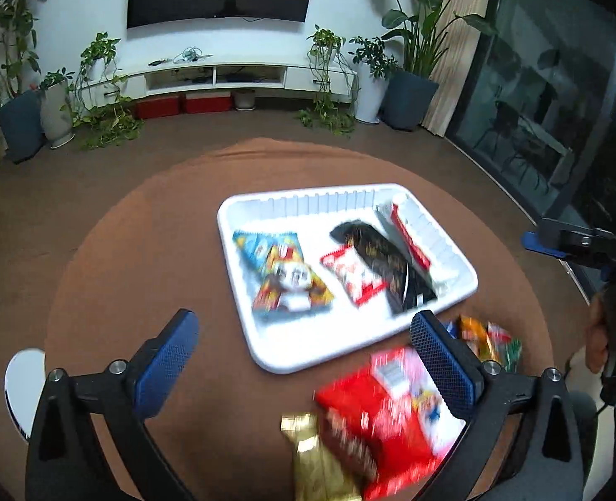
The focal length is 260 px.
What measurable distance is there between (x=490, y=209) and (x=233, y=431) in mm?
2115

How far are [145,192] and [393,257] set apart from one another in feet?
1.249

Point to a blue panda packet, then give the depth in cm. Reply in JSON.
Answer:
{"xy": [285, 273], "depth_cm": 24.8}

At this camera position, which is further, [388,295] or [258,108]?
[258,108]

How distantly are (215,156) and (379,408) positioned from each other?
18.31 inches

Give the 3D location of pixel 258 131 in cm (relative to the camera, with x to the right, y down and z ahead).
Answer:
(-35.7, -85.5, 169.1)

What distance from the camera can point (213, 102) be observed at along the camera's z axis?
5.895 feet

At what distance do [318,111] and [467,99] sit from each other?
174.0 centimetres

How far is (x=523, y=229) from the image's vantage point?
1.566 metres

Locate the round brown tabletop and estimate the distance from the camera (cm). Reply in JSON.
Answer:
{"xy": [145, 263], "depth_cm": 26.9}

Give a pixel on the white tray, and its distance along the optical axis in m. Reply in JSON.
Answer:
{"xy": [244, 317], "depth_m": 0.214}

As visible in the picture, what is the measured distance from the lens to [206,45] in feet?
4.476

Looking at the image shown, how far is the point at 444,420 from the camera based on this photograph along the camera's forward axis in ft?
0.557

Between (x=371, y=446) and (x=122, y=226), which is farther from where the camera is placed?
(x=122, y=226)

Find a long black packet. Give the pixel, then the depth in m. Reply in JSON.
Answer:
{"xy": [384, 259], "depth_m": 0.297}

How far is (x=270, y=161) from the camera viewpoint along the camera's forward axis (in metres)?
0.456

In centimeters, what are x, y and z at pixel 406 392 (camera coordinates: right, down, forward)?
(8.1, 11.9, 17.8)

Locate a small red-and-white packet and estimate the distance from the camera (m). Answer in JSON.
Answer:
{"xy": [352, 275], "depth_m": 0.300}

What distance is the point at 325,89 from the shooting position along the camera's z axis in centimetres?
187.3

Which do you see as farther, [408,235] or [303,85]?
[303,85]

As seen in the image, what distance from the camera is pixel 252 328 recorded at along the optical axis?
209 mm

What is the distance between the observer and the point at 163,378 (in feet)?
0.224
